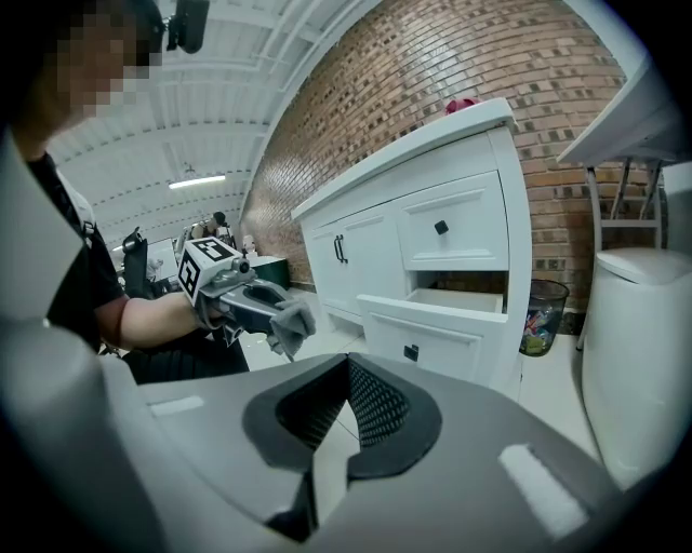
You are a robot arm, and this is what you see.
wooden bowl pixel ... Wooden bowl not visible.
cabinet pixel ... (374, 242)
